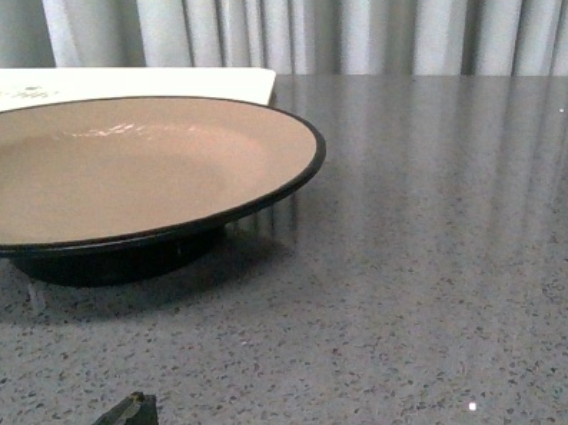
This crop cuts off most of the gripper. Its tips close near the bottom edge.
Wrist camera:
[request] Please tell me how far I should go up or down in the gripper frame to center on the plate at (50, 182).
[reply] 1.6 in down.
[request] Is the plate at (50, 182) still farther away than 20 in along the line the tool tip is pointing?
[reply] No.
